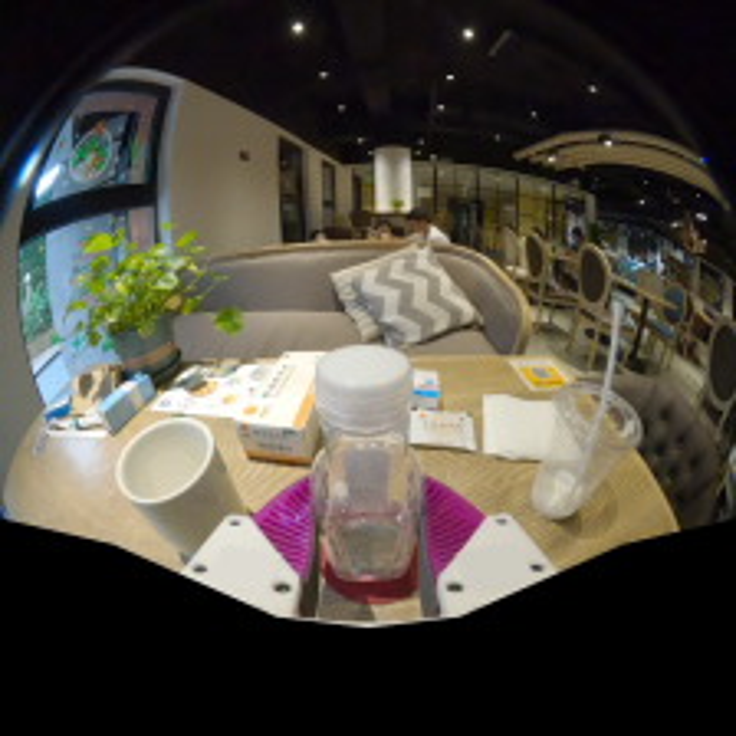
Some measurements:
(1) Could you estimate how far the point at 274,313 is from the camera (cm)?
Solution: around 131.5 cm
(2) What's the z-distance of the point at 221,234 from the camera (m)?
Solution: around 1.979 m
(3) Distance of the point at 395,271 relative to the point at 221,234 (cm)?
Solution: around 173.3 cm
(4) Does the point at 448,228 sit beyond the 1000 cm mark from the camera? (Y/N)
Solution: N
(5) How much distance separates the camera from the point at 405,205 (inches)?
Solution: around 172.4 in
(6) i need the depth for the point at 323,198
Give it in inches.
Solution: around 177.8 in
